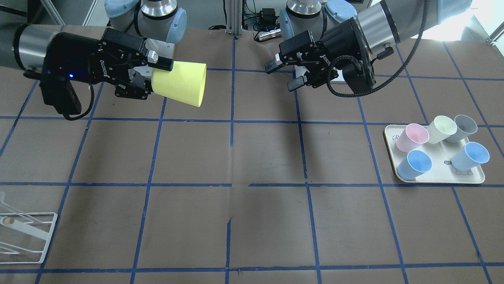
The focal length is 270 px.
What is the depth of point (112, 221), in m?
0.78
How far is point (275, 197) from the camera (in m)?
0.84
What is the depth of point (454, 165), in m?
0.91
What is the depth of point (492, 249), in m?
0.80
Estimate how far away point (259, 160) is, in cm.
90.2
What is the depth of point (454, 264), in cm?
76.6
